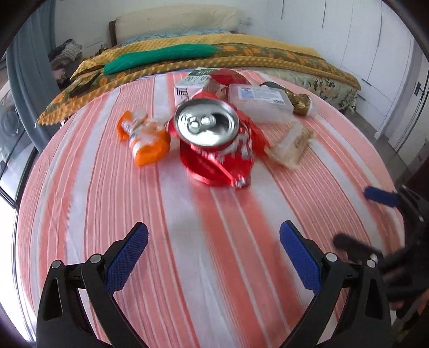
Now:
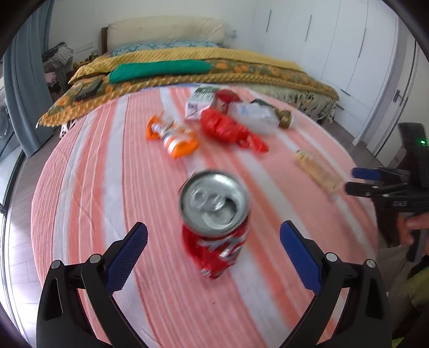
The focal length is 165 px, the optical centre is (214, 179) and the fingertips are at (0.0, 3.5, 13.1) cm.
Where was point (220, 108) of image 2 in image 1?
[220, 92]
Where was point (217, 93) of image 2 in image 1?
[213, 74]
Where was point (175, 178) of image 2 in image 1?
[137, 187]
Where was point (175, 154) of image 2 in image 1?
[137, 159]
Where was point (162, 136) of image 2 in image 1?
[130, 137]
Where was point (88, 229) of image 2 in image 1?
[54, 241]
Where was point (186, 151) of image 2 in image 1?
[150, 157]
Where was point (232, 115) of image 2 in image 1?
[232, 100]
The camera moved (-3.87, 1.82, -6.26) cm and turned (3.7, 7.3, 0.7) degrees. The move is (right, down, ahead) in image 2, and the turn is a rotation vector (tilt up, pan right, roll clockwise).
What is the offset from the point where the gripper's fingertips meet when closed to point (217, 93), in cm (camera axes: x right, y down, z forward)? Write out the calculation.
Match in image 1: (213, 74)
Lens distortion: significant, but it mostly cancels in the depth
Without the rotation = (213, 74) rotated by (-3.7, -7.3, -0.7) degrees = (191, 88)
Shift in x = 191 − 217 = -26 px
Pixels from centre = 191 − 214 = -23 px
Depth = (focal length × move right − pixels from centre × move ahead) / shift = (165 × (-3.87) − (-23) × (-6.26)) / (-26) = (-638.55 − 143.98) / (-26) = -782.53 / (-26) = 30.1 cm
Right of the camera ≈ 0.6 cm
Down from the camera ≈ -17.5 cm
Offset = (right, down, depth) − fingertips = (0.6, -17.5, 30.1) − (0.0, 3.5, 13.1) = (0.6, -21.0, 17.0) cm
Would closing now pinch that exact spot? no
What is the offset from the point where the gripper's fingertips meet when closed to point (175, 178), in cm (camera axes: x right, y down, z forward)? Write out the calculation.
Match in image 1: (137, 187)
Lens distortion: small
Without the rotation = (137, 187) rotated by (-3.7, -7.3, -0.7) degrees = (109, 200)
Shift in x = 109 − 175 = -66 px
Pixels from centre = 109 − 214 = -105 px
Depth = (focal length × move right − pixels from centre × move ahead) / shift = (165 × (-3.87) − (-105) × (-6.26)) / (-66) = (-638.55 − 657.3) / (-66) = -1295.85 / (-66) = 19.6 cm
Right of the camera = (x − centre x) × depth / focal length = (175 − 214) × 19.6 / 165 = -4.6 cm
Down from the camera = (y − centre y) × depth / focal length = (178 − 179) × 19.6 / 165 = -0.1 cm
Offset = (right, down, depth) − fingertips = (-4.6, -0.1, 19.6) − (0.0, 3.5, 13.1) = (-4.6, -3.6, 6.5) cm
Would closing now pinch that exact spot? no
